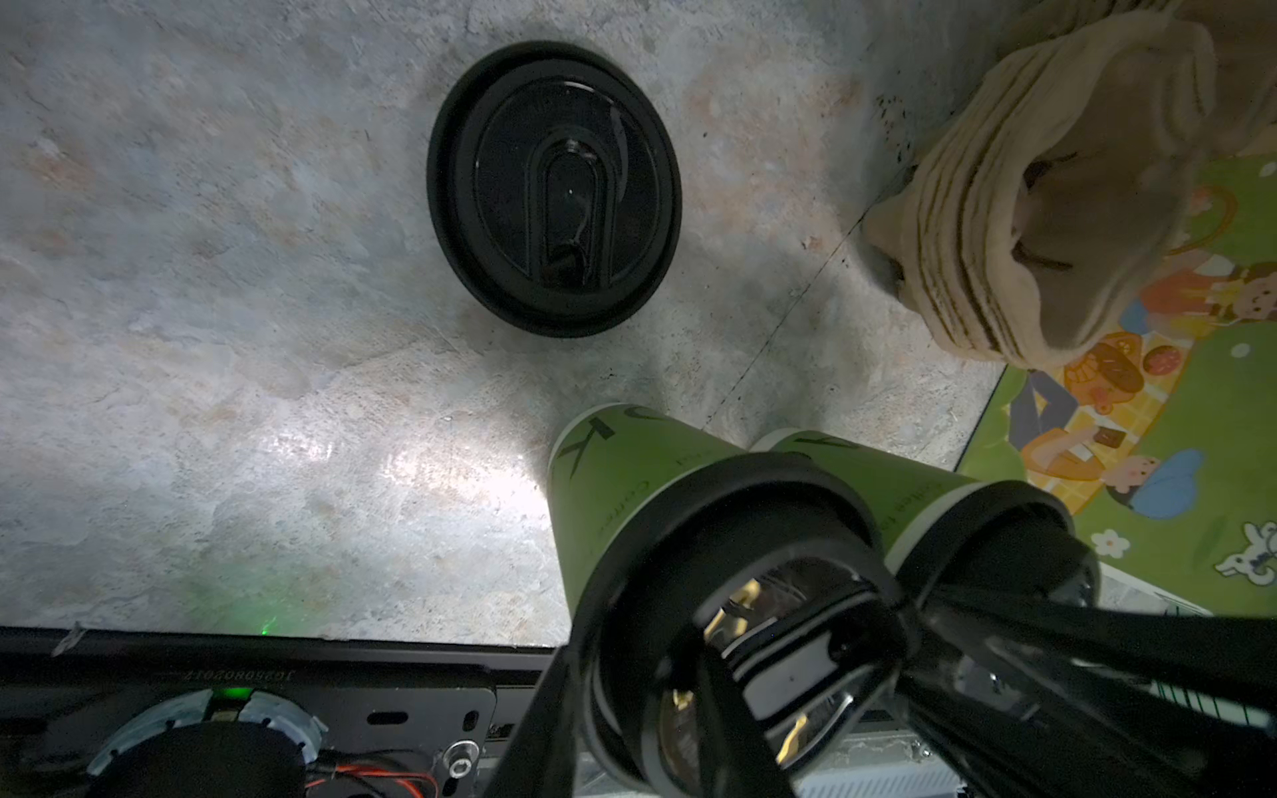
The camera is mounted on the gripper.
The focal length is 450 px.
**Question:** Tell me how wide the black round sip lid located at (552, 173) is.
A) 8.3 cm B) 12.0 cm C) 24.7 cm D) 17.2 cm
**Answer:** A

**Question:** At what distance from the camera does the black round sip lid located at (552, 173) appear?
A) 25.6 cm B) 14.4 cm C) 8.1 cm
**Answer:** B

